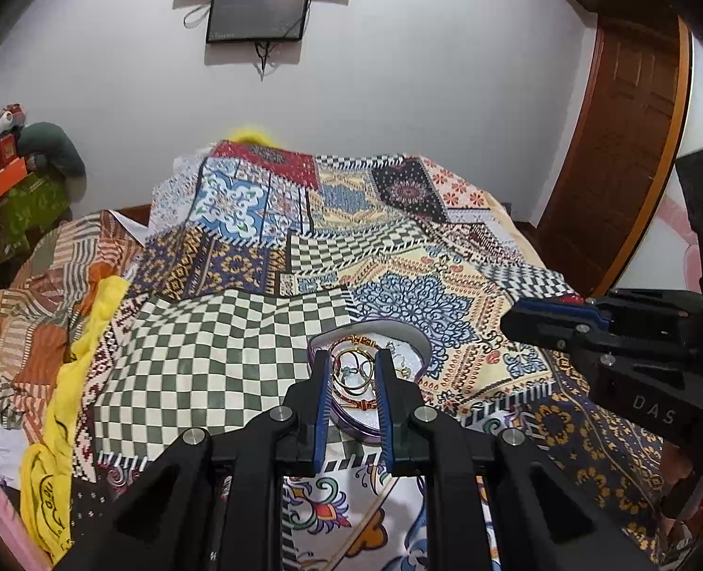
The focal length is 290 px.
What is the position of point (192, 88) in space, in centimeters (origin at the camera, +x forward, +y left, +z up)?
(88.4, 68.9, 85.3)

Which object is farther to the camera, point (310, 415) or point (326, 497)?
point (326, 497)

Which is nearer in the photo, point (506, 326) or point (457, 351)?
point (506, 326)

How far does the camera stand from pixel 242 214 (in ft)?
1.409

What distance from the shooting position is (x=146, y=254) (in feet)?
1.223

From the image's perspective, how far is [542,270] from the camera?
391 mm

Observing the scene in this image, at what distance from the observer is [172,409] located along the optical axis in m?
0.182

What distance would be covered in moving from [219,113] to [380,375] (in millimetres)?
1345

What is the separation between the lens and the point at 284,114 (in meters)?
1.110

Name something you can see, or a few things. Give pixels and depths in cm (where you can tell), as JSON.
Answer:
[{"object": "red cord bracelet", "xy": [358, 402]}, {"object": "dark screen", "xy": [256, 13]}, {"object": "patterned bedspread", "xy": [242, 340], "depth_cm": 24.6}, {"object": "striped blanket", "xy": [40, 293]}, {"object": "round purple-rimmed jewelry tin", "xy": [408, 340], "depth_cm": 24.1}, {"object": "wooden door", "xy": [621, 149]}]

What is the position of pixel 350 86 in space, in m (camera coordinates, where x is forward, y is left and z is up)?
(1.093, 0.007, 0.914)

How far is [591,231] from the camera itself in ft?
4.531

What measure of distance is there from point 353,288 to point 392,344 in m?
0.098

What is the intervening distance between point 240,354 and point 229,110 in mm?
1226

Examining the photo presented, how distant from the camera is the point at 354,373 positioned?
0.719 ft

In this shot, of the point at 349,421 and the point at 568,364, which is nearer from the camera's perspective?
the point at 349,421

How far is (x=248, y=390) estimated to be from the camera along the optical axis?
0.211 m

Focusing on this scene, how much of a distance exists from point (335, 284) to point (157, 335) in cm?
20.7
